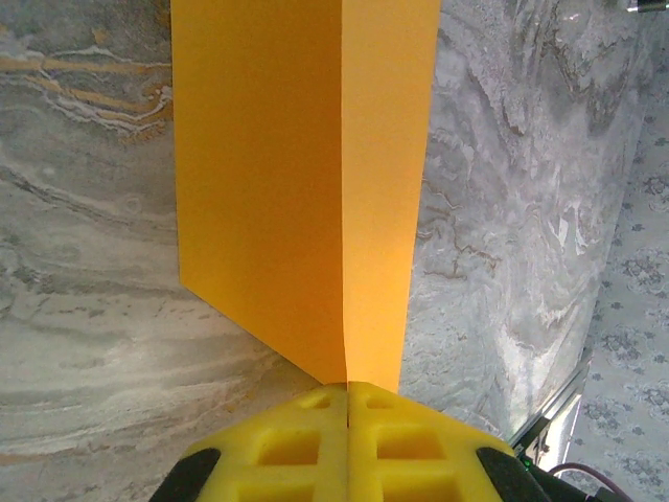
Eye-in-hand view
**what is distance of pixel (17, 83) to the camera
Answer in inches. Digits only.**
2.9

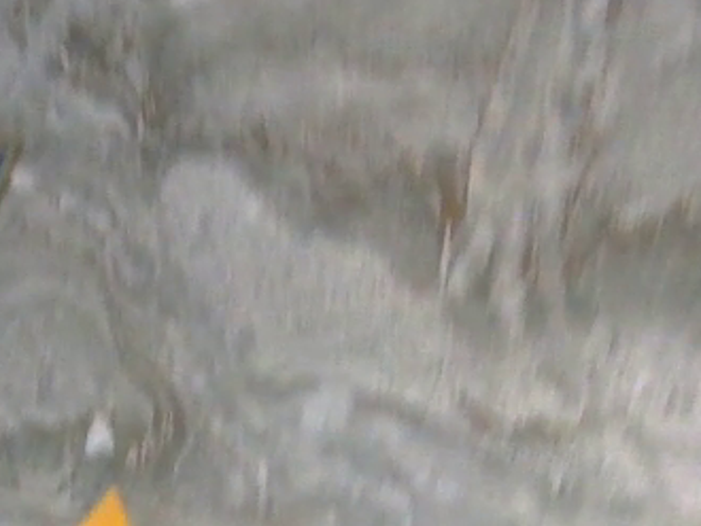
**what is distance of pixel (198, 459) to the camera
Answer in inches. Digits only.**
13.0

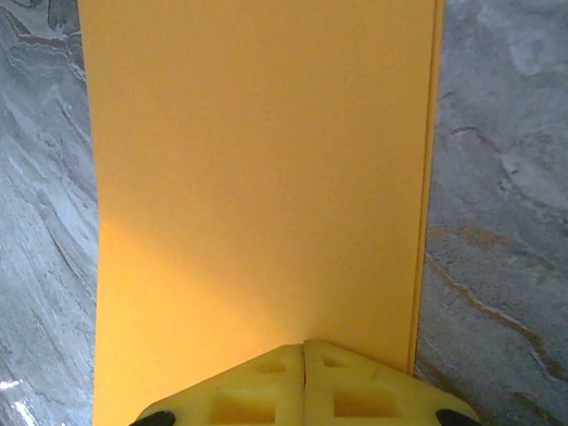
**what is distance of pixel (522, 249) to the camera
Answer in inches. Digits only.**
2.4

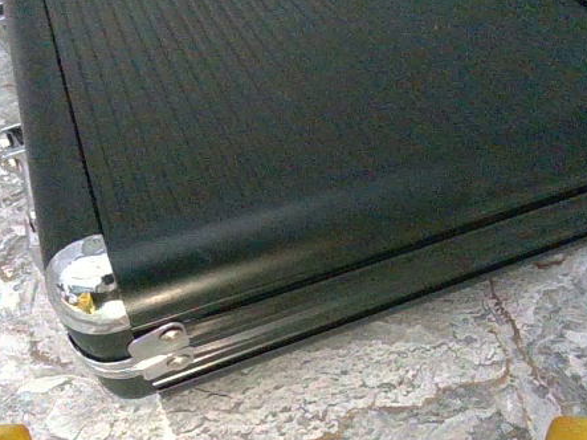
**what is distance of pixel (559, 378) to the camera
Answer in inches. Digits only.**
6.5

